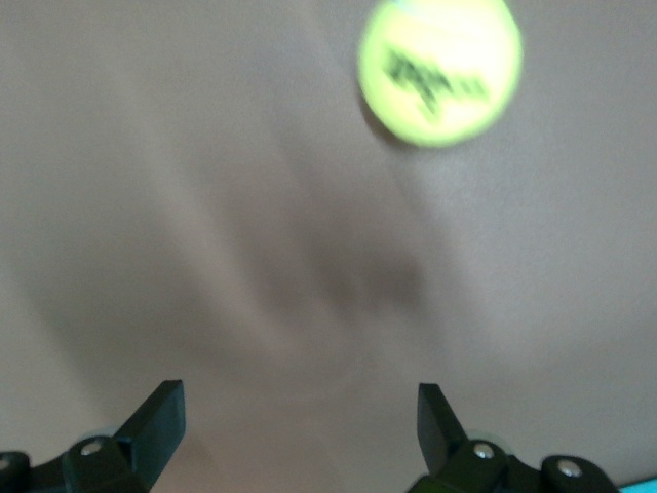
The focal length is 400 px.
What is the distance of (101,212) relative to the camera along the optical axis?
0.244 meters

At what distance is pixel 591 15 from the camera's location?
19.0 centimetres

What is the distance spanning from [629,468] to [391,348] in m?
0.162

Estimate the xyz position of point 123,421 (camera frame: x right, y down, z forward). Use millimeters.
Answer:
(-146, 122, 278)

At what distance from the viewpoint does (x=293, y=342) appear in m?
0.248

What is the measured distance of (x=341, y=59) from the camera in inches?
8.20

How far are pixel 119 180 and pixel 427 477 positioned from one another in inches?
9.08

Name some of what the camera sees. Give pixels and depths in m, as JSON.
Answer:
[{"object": "ball", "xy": [440, 66], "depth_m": 0.177}]

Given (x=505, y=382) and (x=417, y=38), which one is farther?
(x=505, y=382)

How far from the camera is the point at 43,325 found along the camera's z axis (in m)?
0.269

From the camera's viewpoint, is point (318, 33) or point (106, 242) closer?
point (318, 33)

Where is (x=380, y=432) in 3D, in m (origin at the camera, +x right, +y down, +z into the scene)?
(0.032, 0.119, 0.255)

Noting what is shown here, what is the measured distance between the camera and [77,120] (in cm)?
23.3

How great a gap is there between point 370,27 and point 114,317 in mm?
235

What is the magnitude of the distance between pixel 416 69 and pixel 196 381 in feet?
0.750

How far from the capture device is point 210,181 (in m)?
0.231

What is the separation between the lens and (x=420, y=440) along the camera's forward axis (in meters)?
0.142

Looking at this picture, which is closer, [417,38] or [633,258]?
[417,38]
